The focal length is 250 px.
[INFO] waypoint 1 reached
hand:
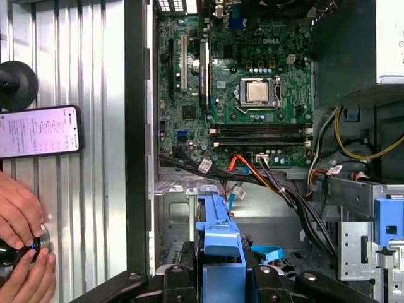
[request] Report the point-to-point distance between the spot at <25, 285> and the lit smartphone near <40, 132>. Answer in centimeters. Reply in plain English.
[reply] Roughly 24.0 centimeters.
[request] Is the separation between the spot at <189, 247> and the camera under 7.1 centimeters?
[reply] no
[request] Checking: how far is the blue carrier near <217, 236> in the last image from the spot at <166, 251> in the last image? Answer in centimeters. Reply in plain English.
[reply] They're about 30.9 centimeters apart.
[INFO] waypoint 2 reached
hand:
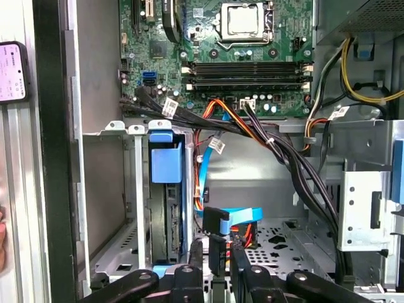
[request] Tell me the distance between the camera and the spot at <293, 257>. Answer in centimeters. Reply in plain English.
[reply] About 25.8 centimeters from the camera.
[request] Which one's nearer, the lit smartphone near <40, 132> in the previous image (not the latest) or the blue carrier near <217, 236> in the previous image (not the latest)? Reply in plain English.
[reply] Closer: the blue carrier
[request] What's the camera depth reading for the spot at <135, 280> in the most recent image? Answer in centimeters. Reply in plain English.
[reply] 9.6 centimeters from the camera.
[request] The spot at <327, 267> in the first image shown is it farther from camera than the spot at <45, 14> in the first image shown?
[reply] no
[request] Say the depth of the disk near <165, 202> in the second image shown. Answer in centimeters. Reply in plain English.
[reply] About 19.8 centimeters.
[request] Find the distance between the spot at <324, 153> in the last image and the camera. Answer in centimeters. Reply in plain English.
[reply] About 25.8 centimeters.
